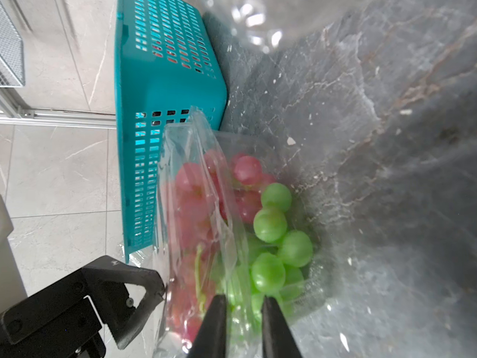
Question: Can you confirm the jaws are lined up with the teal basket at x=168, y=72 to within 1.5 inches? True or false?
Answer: false

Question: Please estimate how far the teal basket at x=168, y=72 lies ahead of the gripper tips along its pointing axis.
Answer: 6.5 inches more.

